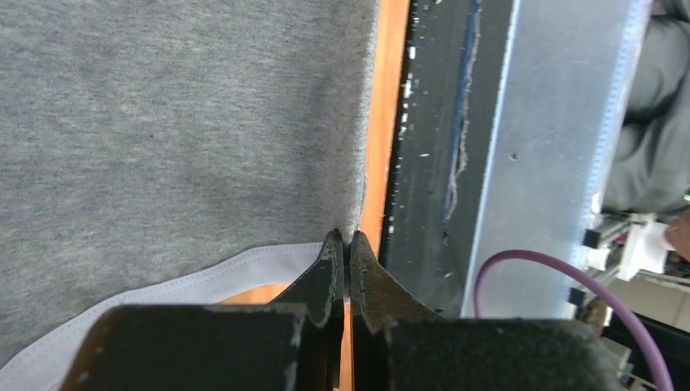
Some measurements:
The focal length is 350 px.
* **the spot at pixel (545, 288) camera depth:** 52.8 cm
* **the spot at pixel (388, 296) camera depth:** 8.3 cm
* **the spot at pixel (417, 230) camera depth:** 27.4 cm
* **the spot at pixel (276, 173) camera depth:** 16.6 cm
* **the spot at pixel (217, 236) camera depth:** 16.0 cm
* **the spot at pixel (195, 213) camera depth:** 15.0 cm
